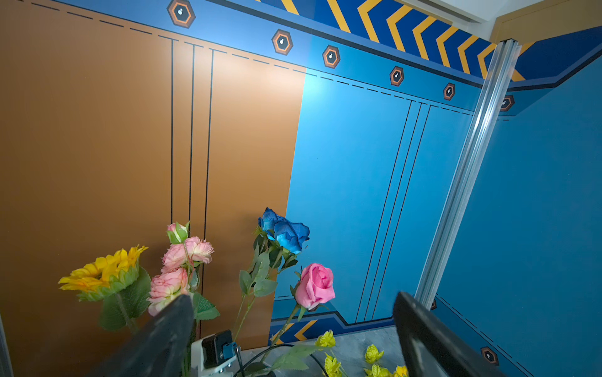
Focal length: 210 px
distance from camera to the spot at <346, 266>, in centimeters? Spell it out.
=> sixty-eight centimetres
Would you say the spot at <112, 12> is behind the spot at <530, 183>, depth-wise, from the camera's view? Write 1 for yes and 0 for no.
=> 0
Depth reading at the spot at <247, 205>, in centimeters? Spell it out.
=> fifty-three centimetres
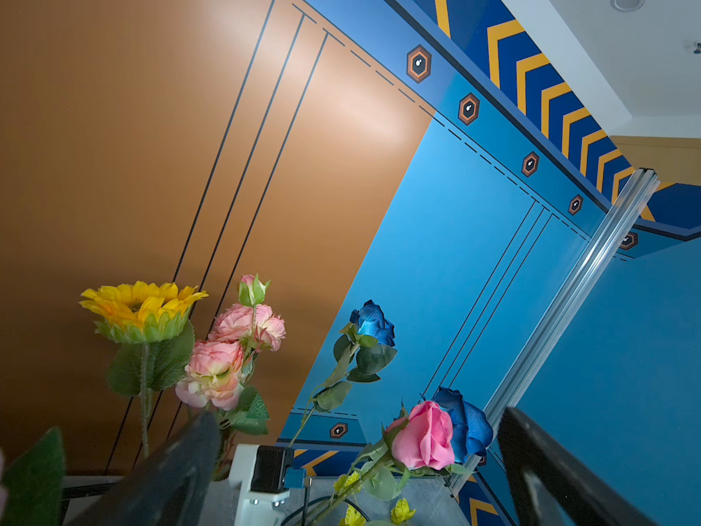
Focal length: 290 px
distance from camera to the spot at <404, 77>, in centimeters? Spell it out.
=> forty-five centimetres
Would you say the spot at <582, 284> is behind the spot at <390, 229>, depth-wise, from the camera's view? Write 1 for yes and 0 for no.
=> 1
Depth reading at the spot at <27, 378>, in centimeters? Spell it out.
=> forty-three centimetres
